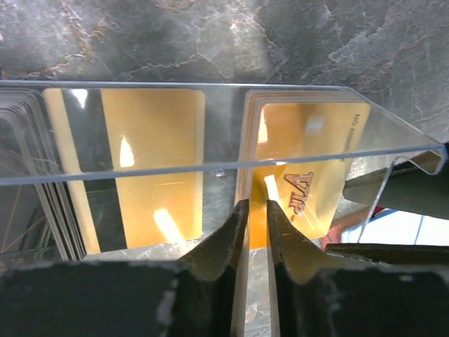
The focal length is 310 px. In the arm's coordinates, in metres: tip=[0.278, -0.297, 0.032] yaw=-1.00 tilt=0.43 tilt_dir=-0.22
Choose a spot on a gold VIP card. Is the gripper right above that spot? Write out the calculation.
Gold VIP card: at (124, 129)
Going straight down, the gripper lands at: (249, 190)
Error right in the image ≈ -0.053 m
Error up in the image ≈ 0.043 m
Image right, in the arm's axes = (cos(yaw), sin(yaw)) = (cos(-1.00), sin(-1.00)) = (0.540, -0.841)
Image up, in the arm's axes = (-sin(yaw), cos(yaw)) = (0.841, 0.540)
Move = error right × image right + error up × image up = -0.053 × (0.540, -0.841) + 0.043 × (0.841, 0.540) = (0.008, 0.068) m
Goal = tip + move = (0.278, -0.297) + (0.008, 0.068) = (0.286, -0.229) m
Distance to move = √(0.008² + 0.068²) = 0.068 m
Lined up (within 0.02 m)? 0.068 ≥ 0.02, so no
